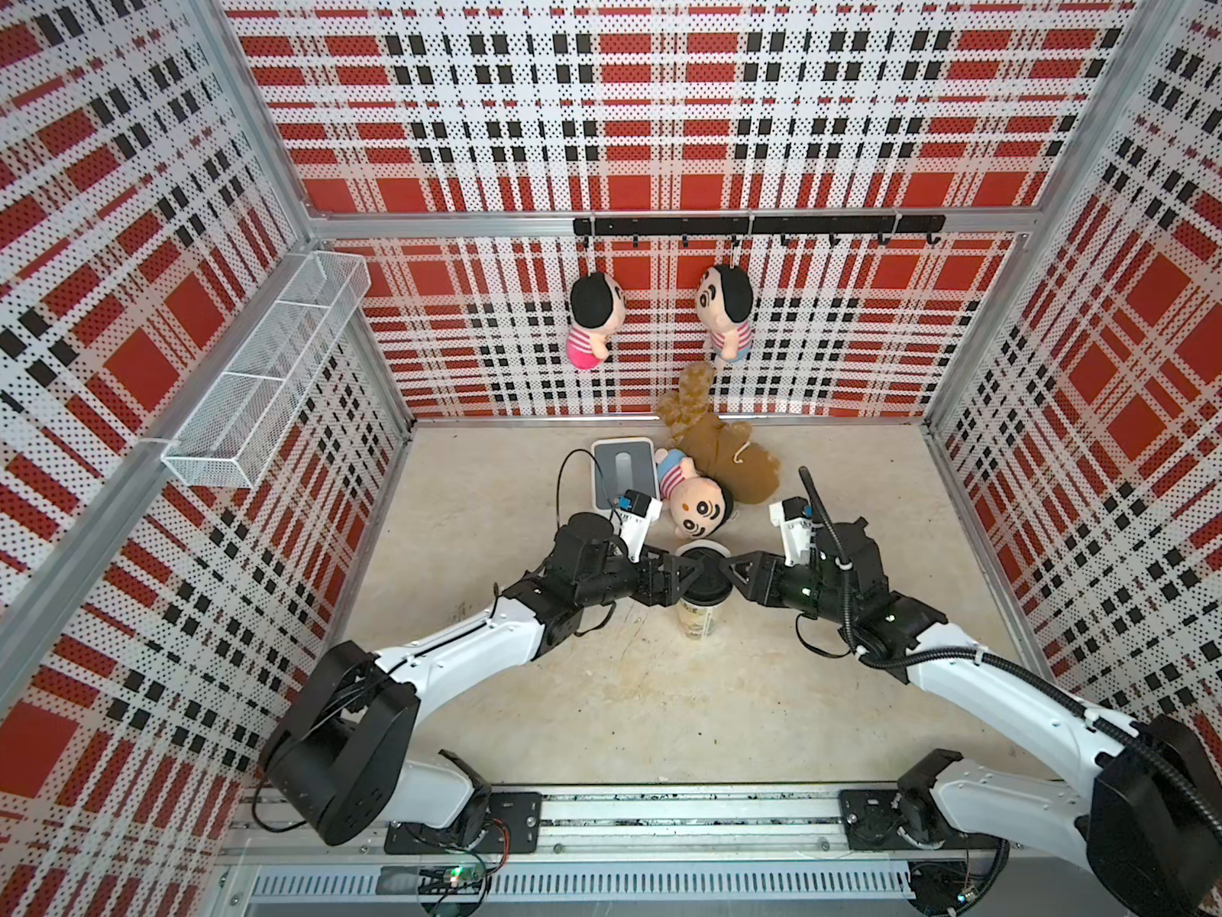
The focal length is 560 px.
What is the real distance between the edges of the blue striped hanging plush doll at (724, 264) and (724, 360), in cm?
16.1
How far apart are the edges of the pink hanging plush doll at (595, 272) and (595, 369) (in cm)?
16.8
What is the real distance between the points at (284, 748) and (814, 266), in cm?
100.5
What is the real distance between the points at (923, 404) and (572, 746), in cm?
101.5
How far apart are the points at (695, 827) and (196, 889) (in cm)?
63.2
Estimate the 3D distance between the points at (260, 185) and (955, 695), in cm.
112.2
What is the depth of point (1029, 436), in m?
0.980
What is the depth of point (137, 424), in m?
0.628
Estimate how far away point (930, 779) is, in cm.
64.7
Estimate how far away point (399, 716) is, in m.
0.428
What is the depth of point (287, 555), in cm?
88.1
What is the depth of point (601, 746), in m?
0.818
